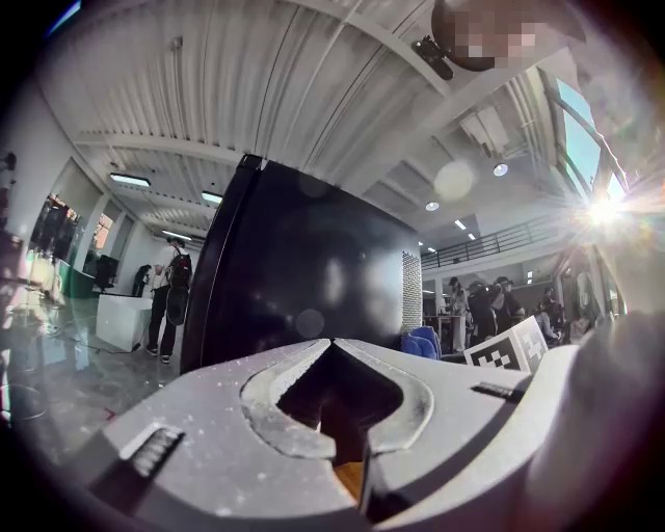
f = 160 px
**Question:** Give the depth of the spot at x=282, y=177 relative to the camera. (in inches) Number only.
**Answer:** 8.7

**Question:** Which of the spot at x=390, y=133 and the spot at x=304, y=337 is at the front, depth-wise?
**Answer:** spot at x=304, y=337

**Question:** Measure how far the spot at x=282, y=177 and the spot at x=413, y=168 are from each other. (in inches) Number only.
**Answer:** 130.4

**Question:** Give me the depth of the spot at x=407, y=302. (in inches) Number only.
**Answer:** 11.3

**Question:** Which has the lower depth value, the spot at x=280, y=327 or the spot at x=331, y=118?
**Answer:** spot at x=280, y=327

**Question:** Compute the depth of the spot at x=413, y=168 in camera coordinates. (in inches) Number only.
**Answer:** 100.5

